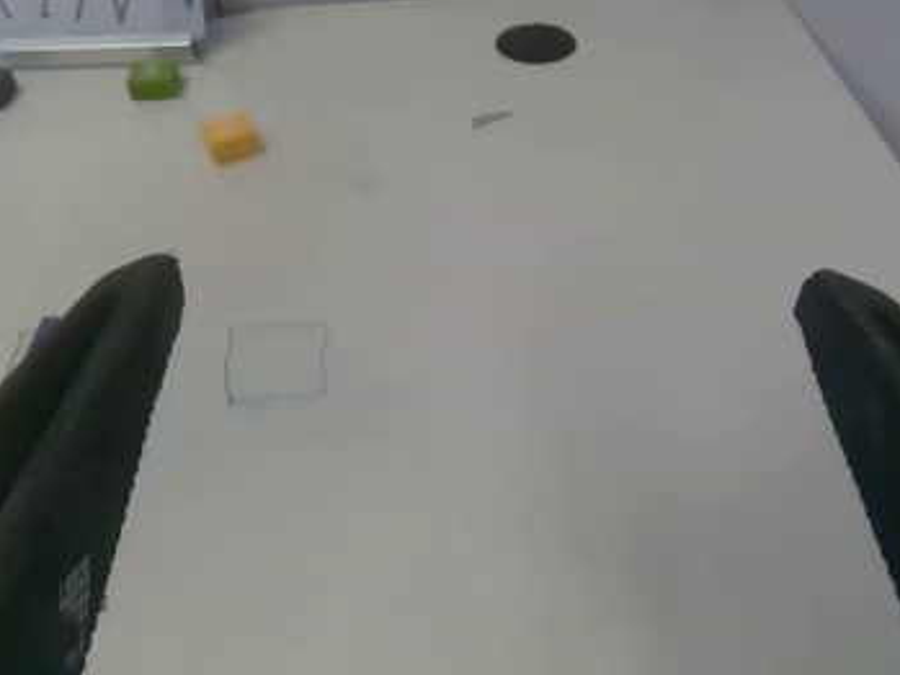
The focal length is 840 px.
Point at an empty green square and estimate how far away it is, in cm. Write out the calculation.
Pixel: (279, 359)
Opposite edges: (225, 364), (326, 364)
Size in pixels = 326 − 225 = 101 px
Real size ≈ 5.0 cm
Distance from the camera = focal length × real size / size in pixels = 840 × 5.0 / 101 = 41.6 cm
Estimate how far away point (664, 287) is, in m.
0.43
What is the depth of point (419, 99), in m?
0.57
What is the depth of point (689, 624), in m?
0.31
